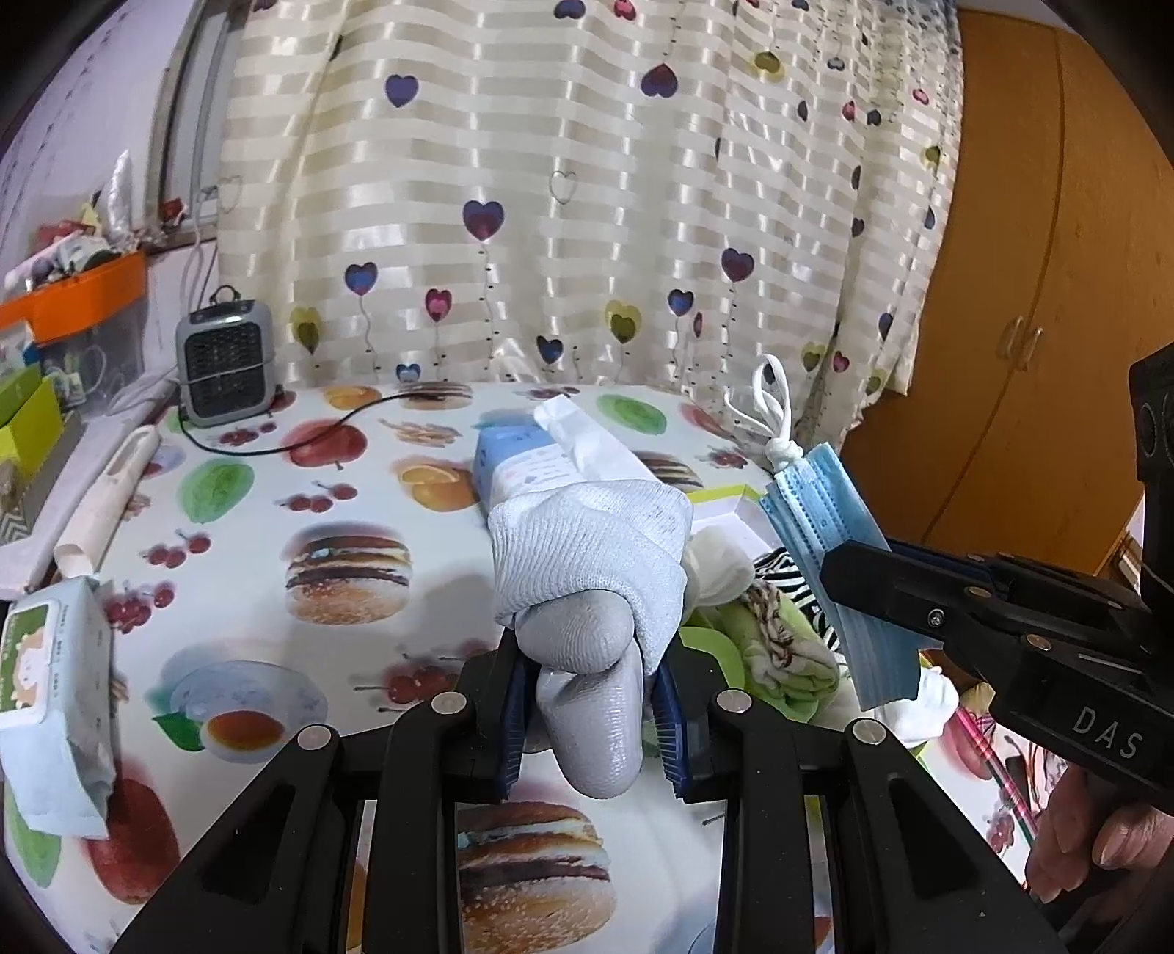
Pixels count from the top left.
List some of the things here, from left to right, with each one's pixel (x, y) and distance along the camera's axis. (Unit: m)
1. gray portable heater: [224, 351], 0.343 m
2. blue tissue pack: [510, 460], 0.314 m
3. white rolled sock: [718, 572], 0.271 m
4. storage box: [737, 509], 0.423 m
5. green rolled cloth: [786, 665], 0.200 m
6. white rolled sock: [919, 721], 0.204 m

